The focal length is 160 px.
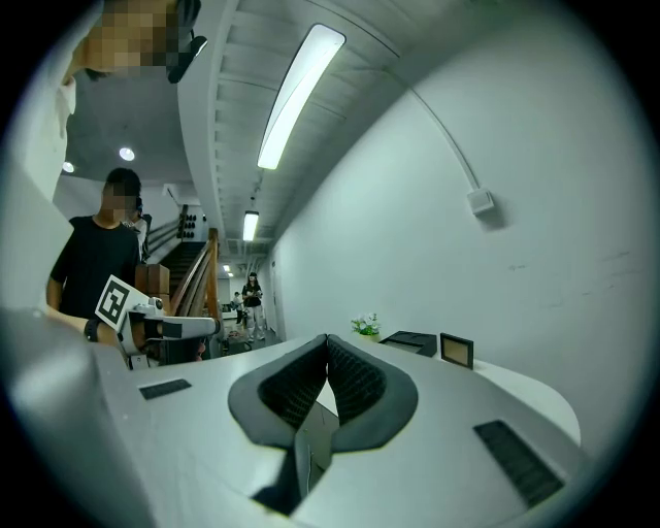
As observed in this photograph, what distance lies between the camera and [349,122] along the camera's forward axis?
44.55 inches

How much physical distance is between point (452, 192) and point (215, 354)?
284.2 cm

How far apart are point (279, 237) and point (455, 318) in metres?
3.042

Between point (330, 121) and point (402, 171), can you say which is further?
point (330, 121)

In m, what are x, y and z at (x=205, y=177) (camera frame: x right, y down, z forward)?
(-1.365, -0.905, 1.318)

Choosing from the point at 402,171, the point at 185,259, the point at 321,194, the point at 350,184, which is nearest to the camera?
the point at 402,171

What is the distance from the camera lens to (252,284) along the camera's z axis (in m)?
3.232

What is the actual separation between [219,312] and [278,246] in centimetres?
167.7

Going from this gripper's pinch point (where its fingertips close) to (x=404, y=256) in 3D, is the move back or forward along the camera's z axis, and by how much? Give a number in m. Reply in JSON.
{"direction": "forward", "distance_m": 0.671}

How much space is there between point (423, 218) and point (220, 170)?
2.174 m

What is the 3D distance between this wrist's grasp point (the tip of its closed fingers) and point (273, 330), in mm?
4307

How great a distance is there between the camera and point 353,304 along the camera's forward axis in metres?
1.144

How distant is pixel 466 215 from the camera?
0.506 m

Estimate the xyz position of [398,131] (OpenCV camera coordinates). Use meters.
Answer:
(0.414, -0.782, 0.740)

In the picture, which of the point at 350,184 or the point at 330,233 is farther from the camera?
the point at 330,233

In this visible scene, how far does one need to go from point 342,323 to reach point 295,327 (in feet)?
4.463

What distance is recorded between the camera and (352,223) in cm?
115.3

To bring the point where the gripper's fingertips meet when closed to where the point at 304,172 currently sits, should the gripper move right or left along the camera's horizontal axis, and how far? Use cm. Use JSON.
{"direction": "left", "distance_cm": 33.3}

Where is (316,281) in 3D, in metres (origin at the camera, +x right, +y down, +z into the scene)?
(-0.155, 0.225, 1.677)

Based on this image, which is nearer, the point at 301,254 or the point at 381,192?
the point at 381,192

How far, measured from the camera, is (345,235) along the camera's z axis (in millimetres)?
1223

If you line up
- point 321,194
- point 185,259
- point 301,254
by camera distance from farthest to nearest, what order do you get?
point 185,259 → point 301,254 → point 321,194

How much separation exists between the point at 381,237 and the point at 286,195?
1.965 meters

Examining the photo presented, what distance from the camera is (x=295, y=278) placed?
2256 millimetres

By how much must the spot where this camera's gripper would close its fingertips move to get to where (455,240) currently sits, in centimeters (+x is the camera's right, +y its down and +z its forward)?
(53.8, -13.6, 44.9)

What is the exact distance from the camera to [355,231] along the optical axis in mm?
1122

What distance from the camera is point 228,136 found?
3.682 ft
